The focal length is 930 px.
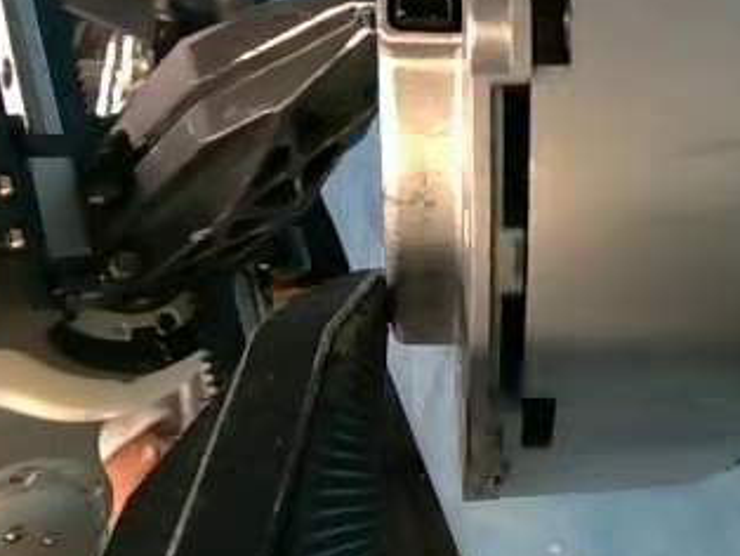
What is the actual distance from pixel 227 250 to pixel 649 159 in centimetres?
9.7

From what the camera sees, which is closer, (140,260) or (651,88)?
(651,88)

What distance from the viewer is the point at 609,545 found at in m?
0.174

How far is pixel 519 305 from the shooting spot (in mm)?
89

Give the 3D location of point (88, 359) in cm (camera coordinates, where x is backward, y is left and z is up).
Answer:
(-18.4, 5.2, -1.5)

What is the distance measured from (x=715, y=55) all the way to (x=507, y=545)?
6.92 inches

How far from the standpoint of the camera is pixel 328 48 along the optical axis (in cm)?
12.5

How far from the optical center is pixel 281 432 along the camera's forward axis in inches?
2.92

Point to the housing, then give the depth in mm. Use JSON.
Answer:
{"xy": [653, 93], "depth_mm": 79}

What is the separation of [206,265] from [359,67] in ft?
0.183

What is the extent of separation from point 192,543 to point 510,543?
0.576 feet

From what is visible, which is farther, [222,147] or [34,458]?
[34,458]

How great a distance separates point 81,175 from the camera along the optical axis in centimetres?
16.7

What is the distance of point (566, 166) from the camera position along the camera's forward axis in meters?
0.081

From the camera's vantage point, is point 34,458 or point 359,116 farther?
point 34,458

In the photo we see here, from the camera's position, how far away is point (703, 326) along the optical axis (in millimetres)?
86

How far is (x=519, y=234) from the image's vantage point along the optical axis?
8.6 cm

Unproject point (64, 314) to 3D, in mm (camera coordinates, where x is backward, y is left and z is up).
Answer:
(-176, 54, -6)
